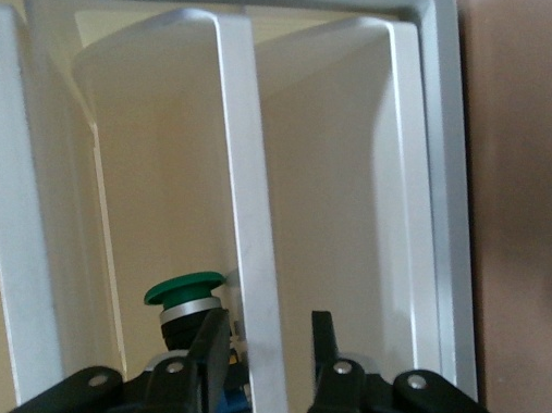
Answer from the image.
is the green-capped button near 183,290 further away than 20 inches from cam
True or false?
false
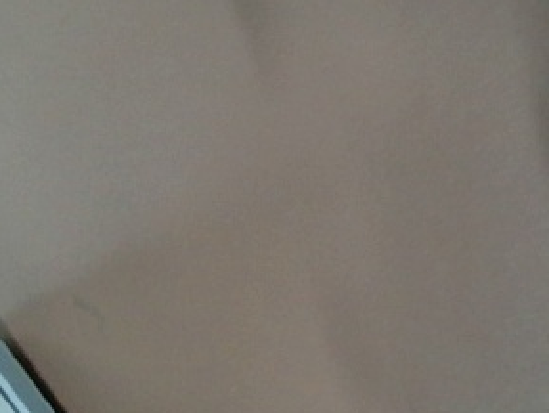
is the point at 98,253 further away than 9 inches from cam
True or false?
true
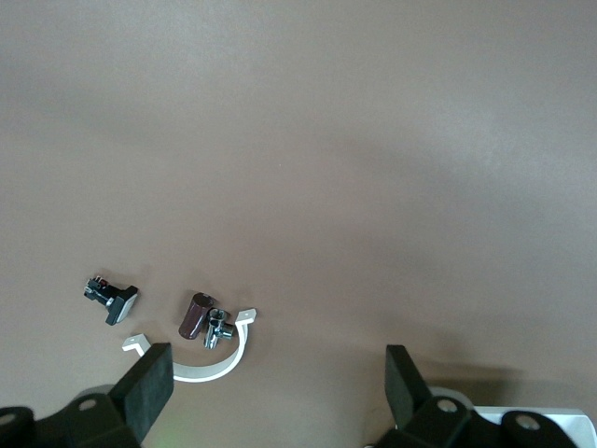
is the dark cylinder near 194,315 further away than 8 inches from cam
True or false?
true
